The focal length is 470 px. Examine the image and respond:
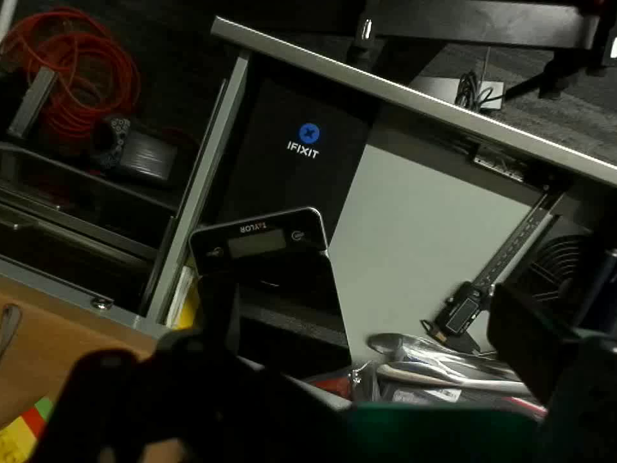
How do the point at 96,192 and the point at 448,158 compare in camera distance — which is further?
the point at 96,192

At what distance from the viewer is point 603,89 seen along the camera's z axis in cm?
122.4

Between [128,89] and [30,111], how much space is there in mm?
276

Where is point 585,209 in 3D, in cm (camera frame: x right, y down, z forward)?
(30.5, -2.4, 54.4)

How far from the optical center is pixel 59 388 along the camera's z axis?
0.420m

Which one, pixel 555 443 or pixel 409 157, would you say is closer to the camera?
pixel 555 443

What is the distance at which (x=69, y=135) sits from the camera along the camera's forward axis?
131.4 cm

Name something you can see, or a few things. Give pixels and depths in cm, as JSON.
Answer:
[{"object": "scale", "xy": [288, 290], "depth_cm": 52.2}]

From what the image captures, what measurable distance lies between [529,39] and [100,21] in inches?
49.00

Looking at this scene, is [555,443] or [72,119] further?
[72,119]

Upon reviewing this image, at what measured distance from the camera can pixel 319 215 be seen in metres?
0.513

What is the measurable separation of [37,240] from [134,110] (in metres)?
0.853

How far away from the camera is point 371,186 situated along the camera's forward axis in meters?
0.542

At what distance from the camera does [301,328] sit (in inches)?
20.82

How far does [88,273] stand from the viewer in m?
0.565

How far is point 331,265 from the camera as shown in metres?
0.554

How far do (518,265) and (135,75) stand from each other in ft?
3.856

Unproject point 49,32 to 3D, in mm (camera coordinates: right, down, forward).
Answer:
(-752, -579, 1328)
